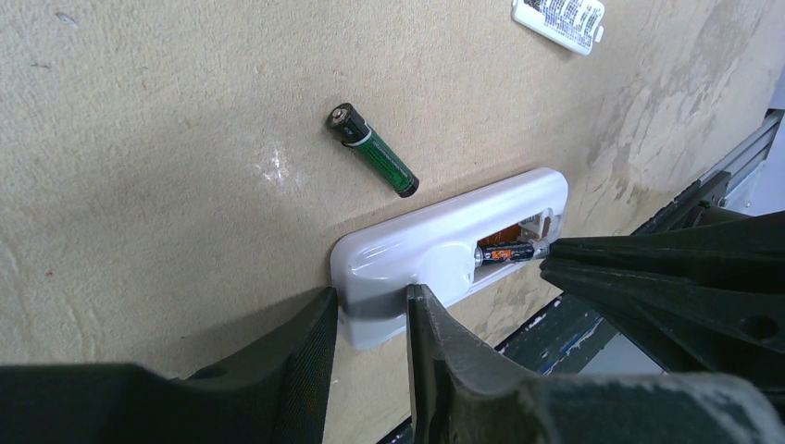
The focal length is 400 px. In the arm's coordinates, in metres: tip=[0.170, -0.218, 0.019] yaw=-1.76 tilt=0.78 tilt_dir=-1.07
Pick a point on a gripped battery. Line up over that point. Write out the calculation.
Gripped battery: at (347, 124)
Where the gripper would land: (377, 290)
Error right in the image ≈ -0.009 m
Error up in the image ≈ 0.061 m
Image right, in the arm's axes = (cos(yaw), sin(yaw)) = (cos(-1.76), sin(-1.76)) = (-0.188, -0.982)
Image up, in the arm's axes = (-sin(yaw), cos(yaw)) = (0.982, -0.188)
Move = error right × image right + error up × image up = -0.009 × (-0.188, -0.982) + 0.061 × (0.982, -0.188) = (0.062, -0.003) m
Goal = tip + move = (0.170, -0.218) + (0.062, -0.003) = (0.232, -0.221) m
Distance to move = √(0.062² + (-0.003)²) = 0.062 m
Lined up before moving (within 0.02 m)? 0.062 ≥ 0.02, so no
